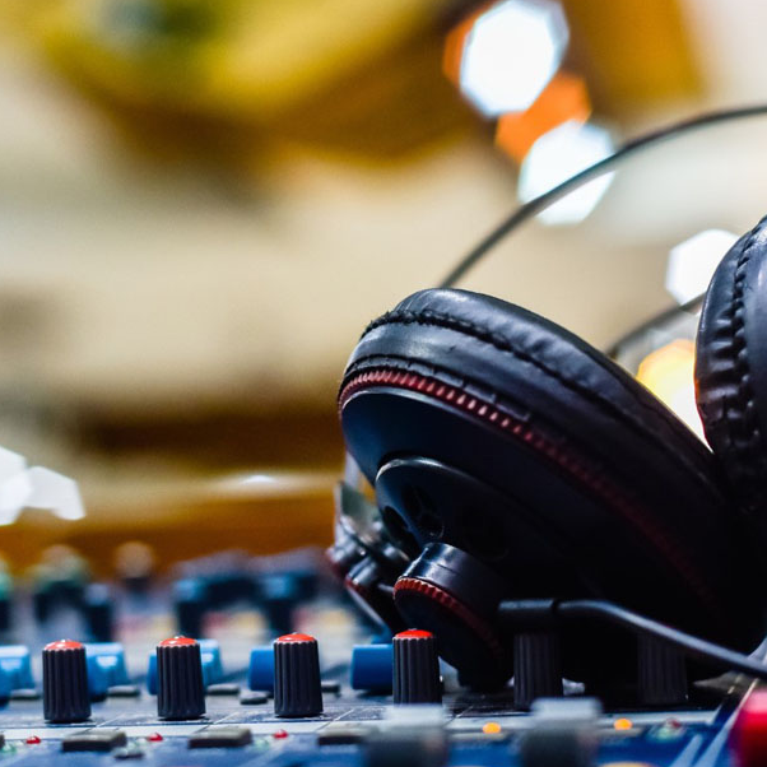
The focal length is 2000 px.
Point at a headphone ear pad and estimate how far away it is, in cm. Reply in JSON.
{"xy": [535, 479], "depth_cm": 40.4}
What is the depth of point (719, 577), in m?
0.41
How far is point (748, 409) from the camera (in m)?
0.40
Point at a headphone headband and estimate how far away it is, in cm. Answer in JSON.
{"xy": [711, 120], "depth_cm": 49.7}
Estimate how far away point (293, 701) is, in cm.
43.2
